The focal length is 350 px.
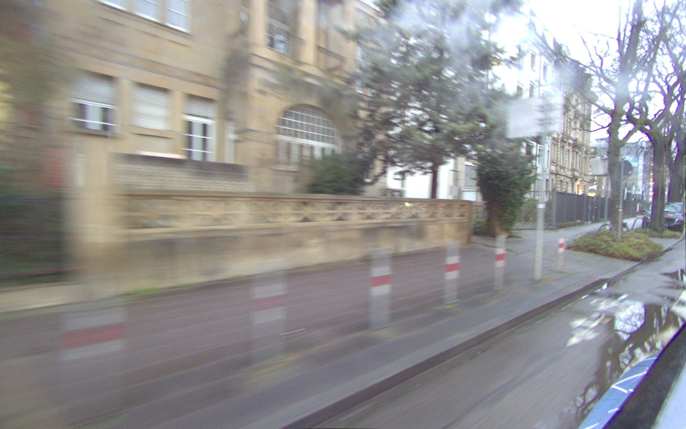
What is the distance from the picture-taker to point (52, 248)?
446cm

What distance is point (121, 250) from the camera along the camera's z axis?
464cm

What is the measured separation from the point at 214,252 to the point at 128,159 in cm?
430

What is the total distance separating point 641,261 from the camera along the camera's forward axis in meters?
10.1

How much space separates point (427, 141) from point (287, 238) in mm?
4658

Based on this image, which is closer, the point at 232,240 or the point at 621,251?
the point at 232,240

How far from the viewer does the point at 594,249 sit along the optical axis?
1129 centimetres

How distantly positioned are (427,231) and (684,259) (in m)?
7.72

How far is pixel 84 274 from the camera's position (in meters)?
4.36

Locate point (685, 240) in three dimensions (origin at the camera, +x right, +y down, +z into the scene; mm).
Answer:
(15827, 1294, 16151)

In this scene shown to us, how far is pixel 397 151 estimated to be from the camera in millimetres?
10264

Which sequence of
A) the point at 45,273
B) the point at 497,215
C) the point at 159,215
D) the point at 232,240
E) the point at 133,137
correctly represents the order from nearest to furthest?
the point at 45,273
the point at 159,215
the point at 232,240
the point at 133,137
the point at 497,215

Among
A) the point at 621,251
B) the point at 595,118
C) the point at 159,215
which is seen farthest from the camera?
the point at 595,118

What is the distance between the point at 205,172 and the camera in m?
9.47

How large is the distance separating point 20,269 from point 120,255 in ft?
3.24

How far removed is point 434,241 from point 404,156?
252 centimetres

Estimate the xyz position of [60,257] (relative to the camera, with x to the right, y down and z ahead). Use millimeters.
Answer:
(-3494, 576, 4462)

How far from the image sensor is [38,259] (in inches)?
170

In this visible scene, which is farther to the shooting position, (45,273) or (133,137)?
(133,137)

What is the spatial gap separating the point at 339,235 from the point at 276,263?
5.36ft

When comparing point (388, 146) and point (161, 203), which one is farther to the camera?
point (388, 146)

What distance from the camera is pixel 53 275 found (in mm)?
4256

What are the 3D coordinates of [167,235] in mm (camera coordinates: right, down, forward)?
(-2441, 344, 5056)
